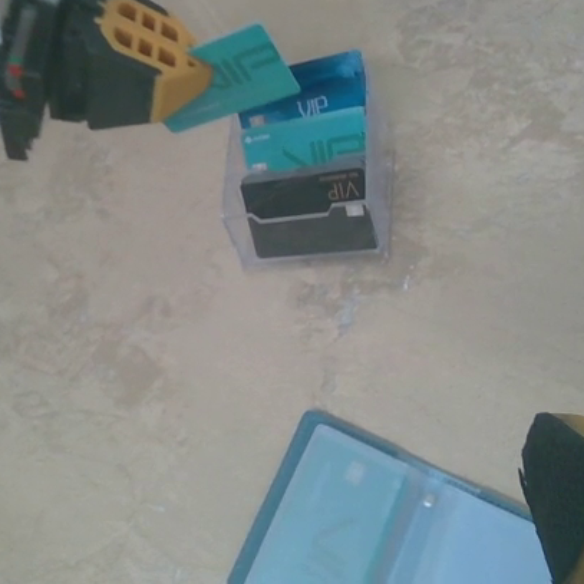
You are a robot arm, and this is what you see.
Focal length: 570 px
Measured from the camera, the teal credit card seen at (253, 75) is 31.0 centimetres away.
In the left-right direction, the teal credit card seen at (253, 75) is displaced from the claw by 0.2 centimetres right.
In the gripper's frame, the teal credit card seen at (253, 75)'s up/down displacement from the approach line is 1.2 centimetres up.
